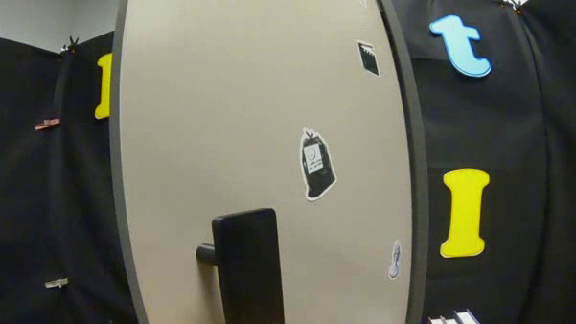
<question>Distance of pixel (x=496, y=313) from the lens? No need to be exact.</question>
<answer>730 millimetres</answer>
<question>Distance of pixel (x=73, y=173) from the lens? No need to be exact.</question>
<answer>894 millimetres</answer>
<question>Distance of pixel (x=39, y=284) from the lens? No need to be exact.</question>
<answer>708 millimetres</answer>
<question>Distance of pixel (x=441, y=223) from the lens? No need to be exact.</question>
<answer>808 millimetres</answer>
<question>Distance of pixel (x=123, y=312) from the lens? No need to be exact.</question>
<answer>845 millimetres</answer>
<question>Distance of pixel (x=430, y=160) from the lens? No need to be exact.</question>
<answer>824 millimetres</answer>
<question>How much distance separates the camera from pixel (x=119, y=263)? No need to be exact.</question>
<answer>855 millimetres</answer>
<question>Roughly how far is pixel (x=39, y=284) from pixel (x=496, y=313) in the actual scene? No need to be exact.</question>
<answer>1506 millimetres</answer>
